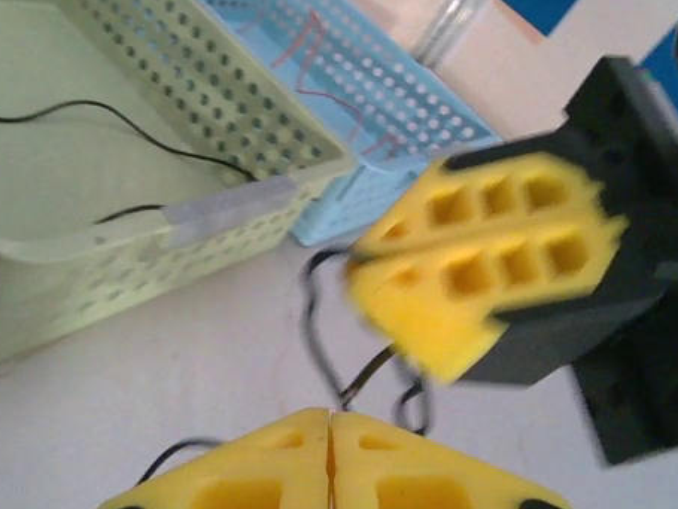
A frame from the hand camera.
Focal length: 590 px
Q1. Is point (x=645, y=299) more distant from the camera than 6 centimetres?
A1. Yes.

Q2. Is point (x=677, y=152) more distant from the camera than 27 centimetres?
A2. No.

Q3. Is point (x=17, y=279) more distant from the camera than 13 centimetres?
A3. Yes.

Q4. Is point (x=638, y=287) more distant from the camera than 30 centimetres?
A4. No.

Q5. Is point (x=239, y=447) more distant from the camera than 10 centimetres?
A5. No.

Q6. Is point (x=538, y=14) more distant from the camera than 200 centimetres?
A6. No.

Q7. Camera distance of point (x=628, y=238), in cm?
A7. 13.9

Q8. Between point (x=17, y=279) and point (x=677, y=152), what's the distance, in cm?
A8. 19.7

